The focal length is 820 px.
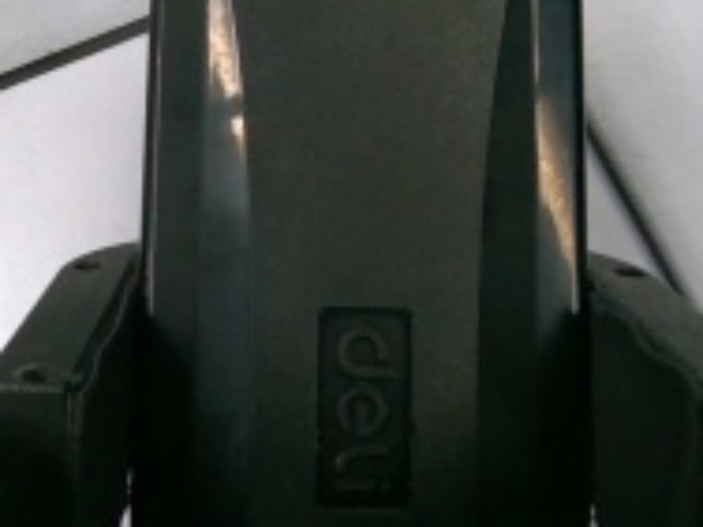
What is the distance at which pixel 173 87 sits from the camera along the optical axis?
7.7 centimetres

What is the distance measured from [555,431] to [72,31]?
0.429 ft

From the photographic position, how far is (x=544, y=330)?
79 mm

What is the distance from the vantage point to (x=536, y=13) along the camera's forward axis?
0.08 metres

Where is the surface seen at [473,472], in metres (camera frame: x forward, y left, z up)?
(0.076, -0.011, -0.019)

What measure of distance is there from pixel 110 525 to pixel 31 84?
11.3 cm

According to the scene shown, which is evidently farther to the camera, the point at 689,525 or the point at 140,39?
the point at 140,39

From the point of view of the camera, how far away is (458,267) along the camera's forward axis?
78 millimetres

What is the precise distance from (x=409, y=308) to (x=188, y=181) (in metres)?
0.02

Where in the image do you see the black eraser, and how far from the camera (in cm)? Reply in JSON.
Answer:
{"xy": [364, 259], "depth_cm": 7.7}

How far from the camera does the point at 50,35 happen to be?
0.16m

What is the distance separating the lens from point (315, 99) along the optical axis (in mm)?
78

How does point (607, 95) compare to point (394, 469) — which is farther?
point (607, 95)

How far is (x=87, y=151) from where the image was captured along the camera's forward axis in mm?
154

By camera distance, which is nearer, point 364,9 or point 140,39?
point 364,9

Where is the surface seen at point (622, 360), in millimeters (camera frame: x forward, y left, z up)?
(75, -24, -9)

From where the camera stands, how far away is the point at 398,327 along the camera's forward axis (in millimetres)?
77

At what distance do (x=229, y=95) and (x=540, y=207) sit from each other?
3.1 cm
